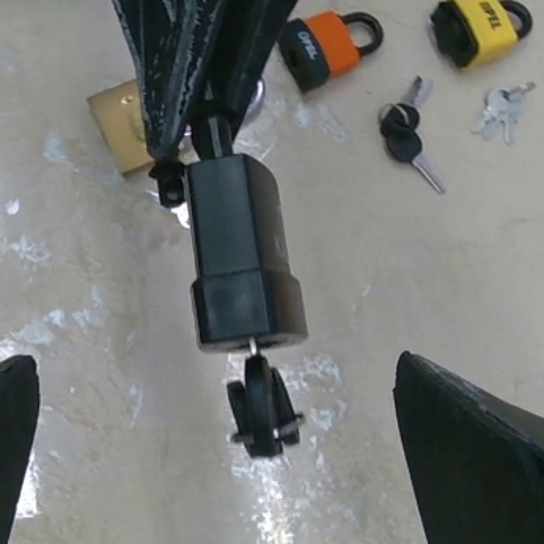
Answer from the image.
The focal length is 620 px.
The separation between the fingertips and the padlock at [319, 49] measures 320mm.
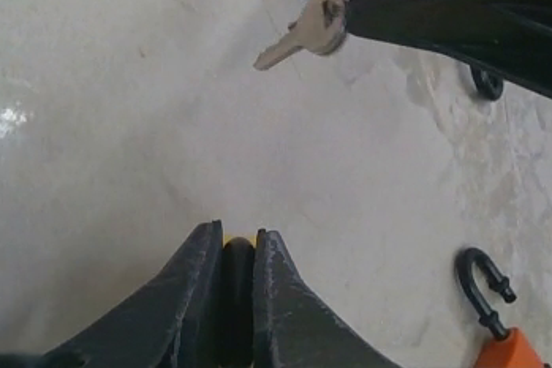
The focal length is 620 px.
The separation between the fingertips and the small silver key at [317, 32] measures 65mm.
